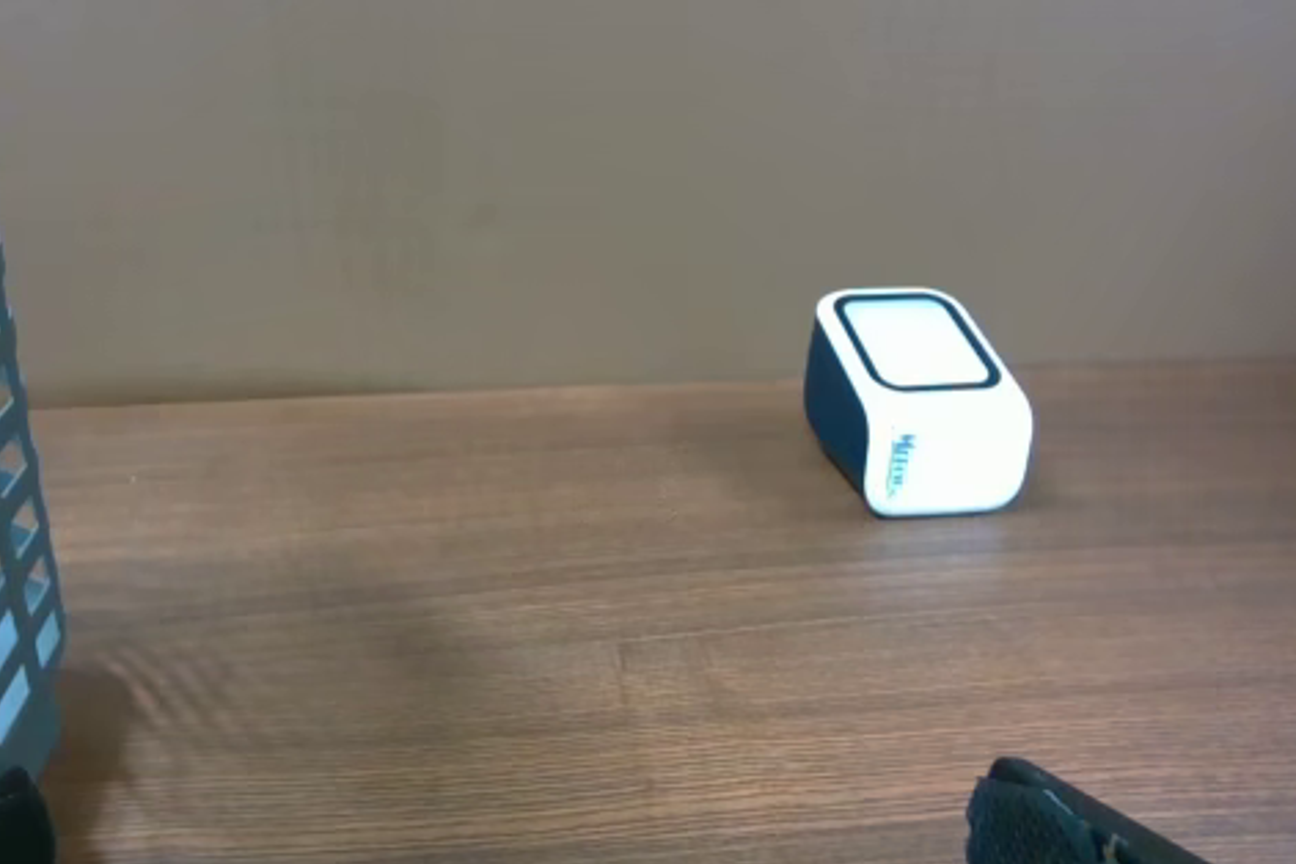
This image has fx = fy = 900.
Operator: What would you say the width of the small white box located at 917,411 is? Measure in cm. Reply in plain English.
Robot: My estimate is 12.1cm.
